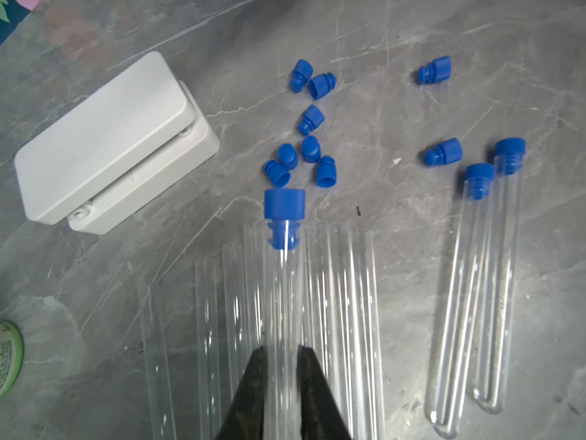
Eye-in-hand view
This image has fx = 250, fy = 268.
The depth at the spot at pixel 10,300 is 23 centimetres.
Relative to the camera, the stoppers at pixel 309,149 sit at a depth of 19 centimetres.
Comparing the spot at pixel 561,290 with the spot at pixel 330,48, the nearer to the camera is the spot at pixel 561,290.
